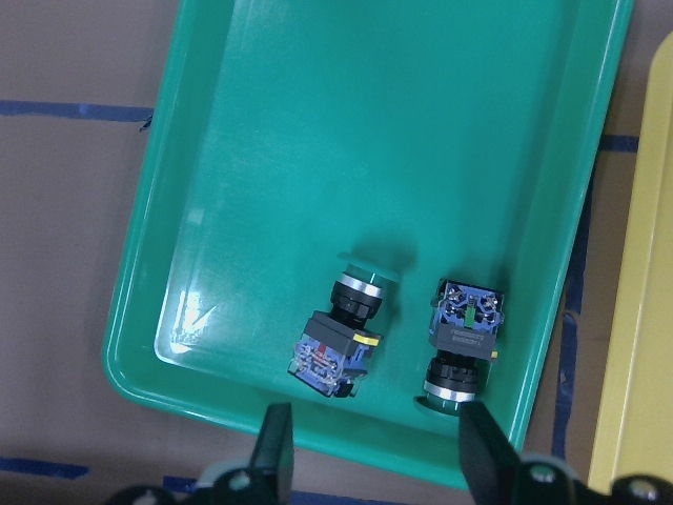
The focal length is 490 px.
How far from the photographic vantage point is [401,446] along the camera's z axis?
0.959 ft

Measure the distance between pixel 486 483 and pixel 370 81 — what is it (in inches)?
9.51

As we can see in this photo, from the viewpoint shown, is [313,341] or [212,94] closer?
[313,341]

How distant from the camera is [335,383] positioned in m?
0.278

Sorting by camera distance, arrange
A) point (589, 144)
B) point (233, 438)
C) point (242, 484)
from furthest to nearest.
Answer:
point (233, 438)
point (589, 144)
point (242, 484)

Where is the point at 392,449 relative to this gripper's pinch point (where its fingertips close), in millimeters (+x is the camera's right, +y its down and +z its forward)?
(20, 59, 129)

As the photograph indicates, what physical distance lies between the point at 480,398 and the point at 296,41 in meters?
0.249

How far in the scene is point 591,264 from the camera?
0.297m

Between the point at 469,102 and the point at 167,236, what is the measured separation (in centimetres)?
20.4

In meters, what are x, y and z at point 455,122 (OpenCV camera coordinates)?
(0.071, -0.079, 0.298)

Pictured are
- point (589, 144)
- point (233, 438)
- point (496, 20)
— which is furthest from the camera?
point (233, 438)

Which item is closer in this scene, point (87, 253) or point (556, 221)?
point (556, 221)

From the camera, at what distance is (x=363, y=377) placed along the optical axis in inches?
11.70

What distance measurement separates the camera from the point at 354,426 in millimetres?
299

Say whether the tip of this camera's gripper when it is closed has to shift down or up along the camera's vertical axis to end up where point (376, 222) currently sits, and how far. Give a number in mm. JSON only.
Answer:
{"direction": "up", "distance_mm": 76}

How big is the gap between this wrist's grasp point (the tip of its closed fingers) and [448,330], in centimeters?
12.5

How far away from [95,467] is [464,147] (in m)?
0.316

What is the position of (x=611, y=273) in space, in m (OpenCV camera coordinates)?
(0.164, 0.012, 0.294)

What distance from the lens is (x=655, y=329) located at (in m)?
0.291

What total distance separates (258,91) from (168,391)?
193 mm

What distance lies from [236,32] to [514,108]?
17.9 centimetres

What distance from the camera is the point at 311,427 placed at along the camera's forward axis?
0.957ft

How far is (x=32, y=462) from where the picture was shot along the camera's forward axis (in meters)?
0.326

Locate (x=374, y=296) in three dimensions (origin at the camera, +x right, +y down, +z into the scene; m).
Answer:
(0.021, 0.025, 0.281)

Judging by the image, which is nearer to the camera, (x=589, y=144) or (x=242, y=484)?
(x=242, y=484)

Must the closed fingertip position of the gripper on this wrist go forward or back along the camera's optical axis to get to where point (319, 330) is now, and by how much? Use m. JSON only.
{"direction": "forward", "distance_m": 0.121}

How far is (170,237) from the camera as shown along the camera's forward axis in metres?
0.308
